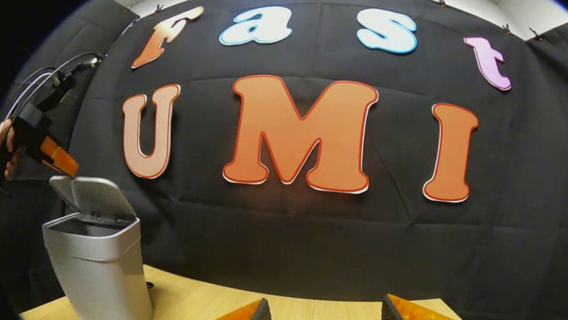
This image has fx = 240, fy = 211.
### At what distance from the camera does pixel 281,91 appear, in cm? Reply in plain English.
Pixel 281,91 appears at a camera distance of 56.0 cm.

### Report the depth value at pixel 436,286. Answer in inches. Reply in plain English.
The z-distance from the camera to pixel 436,286 is 18.3 in.

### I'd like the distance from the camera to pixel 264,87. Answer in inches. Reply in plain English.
The estimated depth of pixel 264,87 from the camera is 22.4 in.

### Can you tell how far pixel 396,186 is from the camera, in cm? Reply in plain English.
The range from the camera to pixel 396,186 is 50.5 cm.

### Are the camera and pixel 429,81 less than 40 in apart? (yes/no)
yes

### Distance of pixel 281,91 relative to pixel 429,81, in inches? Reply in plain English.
Taking depth into account, pixel 429,81 and pixel 281,91 are 15.8 in apart.

